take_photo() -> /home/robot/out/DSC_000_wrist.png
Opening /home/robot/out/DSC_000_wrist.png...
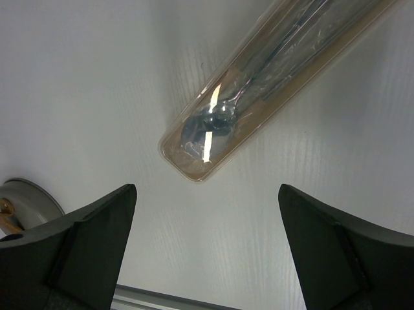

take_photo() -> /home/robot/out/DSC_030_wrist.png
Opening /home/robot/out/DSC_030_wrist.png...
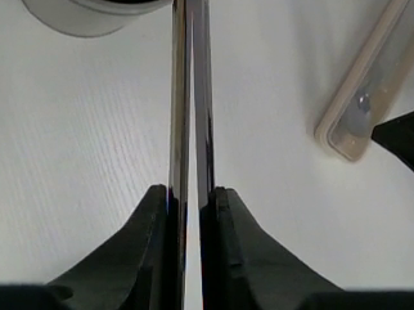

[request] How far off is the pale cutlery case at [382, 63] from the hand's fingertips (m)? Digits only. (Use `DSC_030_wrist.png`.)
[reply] 0.38
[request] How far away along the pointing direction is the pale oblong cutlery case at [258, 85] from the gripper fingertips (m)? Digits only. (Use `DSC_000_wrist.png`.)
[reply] 0.07
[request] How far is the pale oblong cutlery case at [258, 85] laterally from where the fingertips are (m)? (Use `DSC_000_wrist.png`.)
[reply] 0.04 to the right
